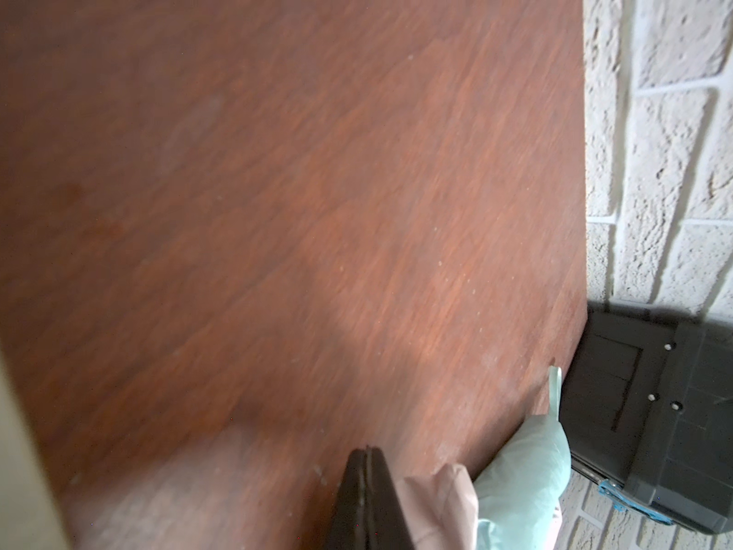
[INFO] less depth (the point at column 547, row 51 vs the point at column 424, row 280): The point at column 424, row 280.
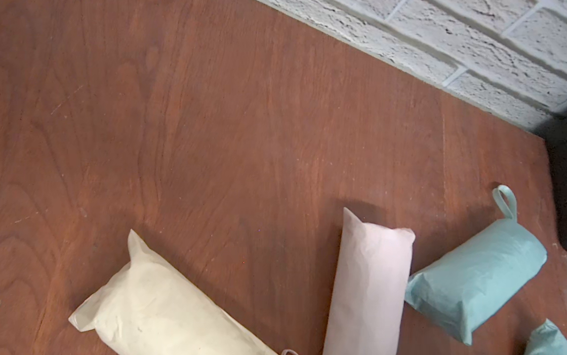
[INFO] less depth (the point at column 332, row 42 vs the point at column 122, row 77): The point at column 122, row 77.
